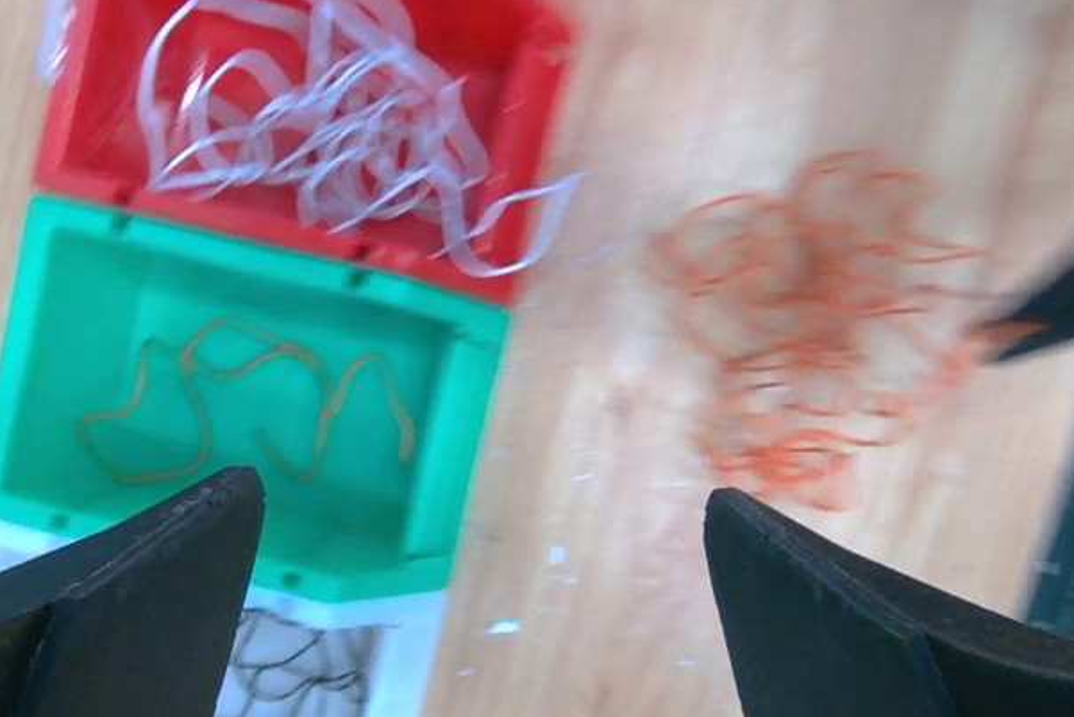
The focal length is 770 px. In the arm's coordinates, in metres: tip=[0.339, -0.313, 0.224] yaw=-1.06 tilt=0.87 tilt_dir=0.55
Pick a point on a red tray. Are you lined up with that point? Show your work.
Red tray: at (494, 33)
Where the gripper would land if lowered vertically: (505, 435)
Gap right in the image ≈ -0.007 m
Gap up in the image ≈ 0.163 m
Image right, in the arm's axes = (cos(yaw), sin(yaw)) = (cos(-1.06), sin(-1.06)) = (0.489, -0.872)
Image up, in the arm's axes = (-sin(yaw), cos(yaw)) = (0.872, 0.489)
Move = gap right * image right + gap up * image up = -0.007 * (0.489, -0.872) + 0.163 * (0.872, 0.489) = (0.139, 0.086) m
Target = tip + move = (0.339, -0.313) + (0.139, 0.086) = (0.478, -0.227) m
Distance to move = sqrt(0.139^2 + 0.086^2) = 0.163 m
Lined up (within 0.02 m)? 0.163 >= 0.02, so no
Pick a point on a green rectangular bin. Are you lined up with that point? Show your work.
Green rectangular bin: at (131, 281)
Where the gripper would land if lowered vertically: (505, 435)
Gap right in the image ≈ -0.166 m
Gap up in the image ≈ 0.066 m
Image right, in the arm's axes = (cos(yaw), sin(yaw)) = (cos(-1.06), sin(-1.06)) = (0.489, -0.872)
Image up, in the arm's axes = (-sin(yaw), cos(yaw)) = (0.872, 0.489)
Move = gap right * image right + gap up * image up = -0.166 * (0.489, -0.872) + 0.066 * (0.872, 0.489) = (-0.024, 0.177) m
Target = tip + move = (0.339, -0.313) + (-0.024, 0.177) = (0.315, -0.136) m
Distance to move = sqrt((-0.024)^2 + 0.177^2) = 0.179 m
Lined up (within 0.02 m)? 0.179 >= 0.02, so no
